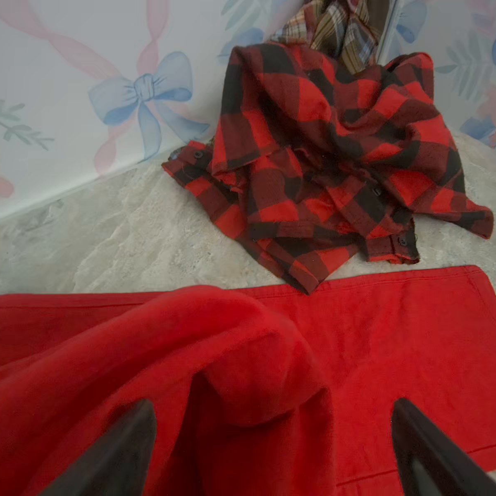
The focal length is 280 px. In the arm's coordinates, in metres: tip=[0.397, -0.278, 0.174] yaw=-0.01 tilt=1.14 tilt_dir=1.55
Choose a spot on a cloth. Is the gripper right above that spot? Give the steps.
Cloth: pixel (333, 153)
Spot straight below the gripper: (264, 457)
Error right in the picture ~ 0.078 m
Error up in the picture ~ 0.275 m
Picture right, in the arm's axes = (cos(yaw), sin(yaw)) = (cos(-0.01), sin(-0.01)) = (1.000, -0.010)
Picture up, in the arm's axes = (-sin(yaw), cos(yaw)) = (0.010, 1.000)
Move = error right * picture right + error up * picture up = 0.078 * (1.000, -0.010) + 0.275 * (0.010, 1.000) = (0.081, 0.274) m
Goal = tip + move = (0.397, -0.278) + (0.081, 0.274) = (0.478, -0.004) m
Distance to move = sqrt(0.081**2 + 0.274**2) = 0.286 m
Lined up (within 0.02 m)? 0.286 >= 0.02, so no
